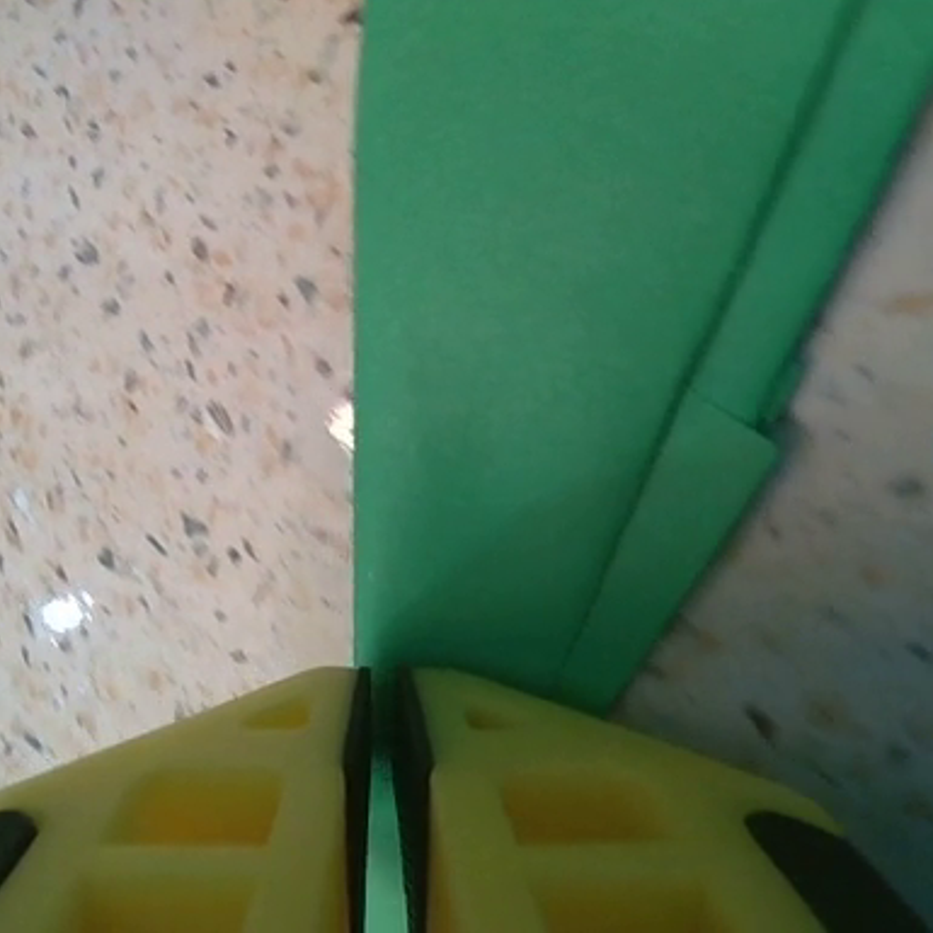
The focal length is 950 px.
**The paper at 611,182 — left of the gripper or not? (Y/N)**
N

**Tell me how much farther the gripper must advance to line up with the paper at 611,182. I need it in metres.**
About 0.009 metres

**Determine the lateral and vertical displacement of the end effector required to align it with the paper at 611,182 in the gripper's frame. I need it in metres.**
Right by 0.019 metres / up by 0.051 metres

